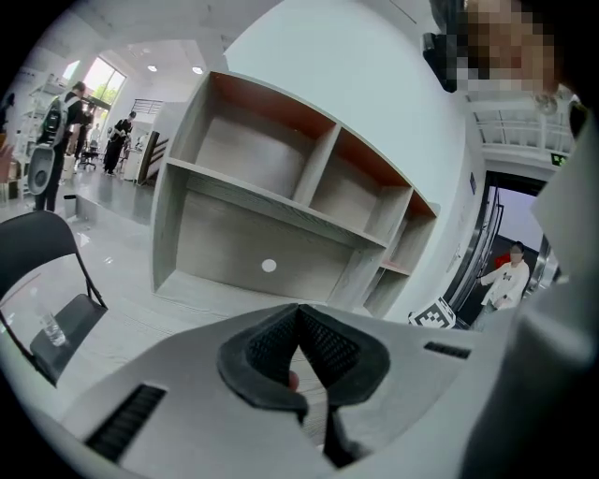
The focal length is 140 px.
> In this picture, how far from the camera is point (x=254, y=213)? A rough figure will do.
roughly 0.40 meters
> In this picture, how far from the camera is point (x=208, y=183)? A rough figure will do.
roughly 0.33 meters
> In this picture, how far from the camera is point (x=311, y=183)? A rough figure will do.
roughly 0.29 meters
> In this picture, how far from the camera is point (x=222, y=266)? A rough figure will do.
roughly 0.43 meters
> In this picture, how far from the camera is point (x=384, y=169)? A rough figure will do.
roughly 0.36 meters
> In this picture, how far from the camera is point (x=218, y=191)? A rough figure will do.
roughly 0.35 meters
